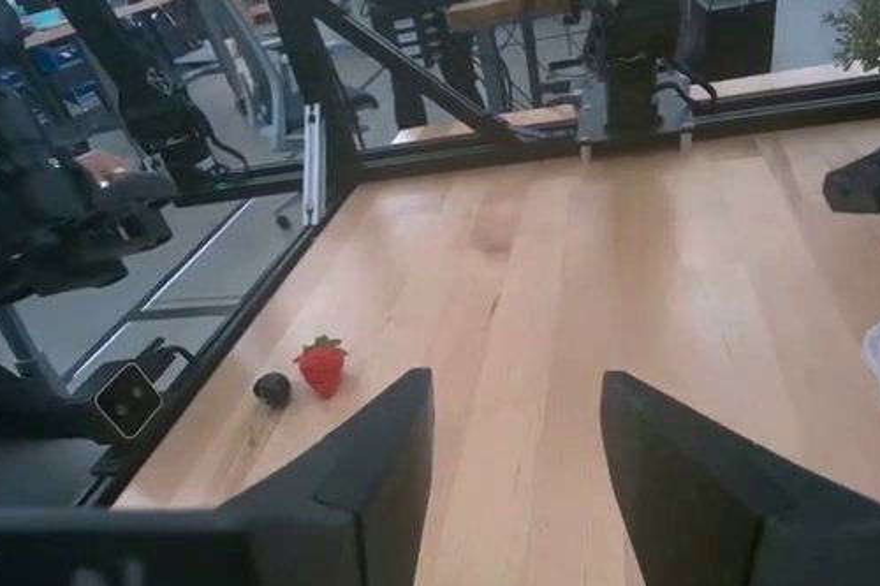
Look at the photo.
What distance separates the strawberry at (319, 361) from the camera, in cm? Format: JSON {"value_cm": 41.1}
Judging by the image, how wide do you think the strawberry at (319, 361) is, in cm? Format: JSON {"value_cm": 3.4}
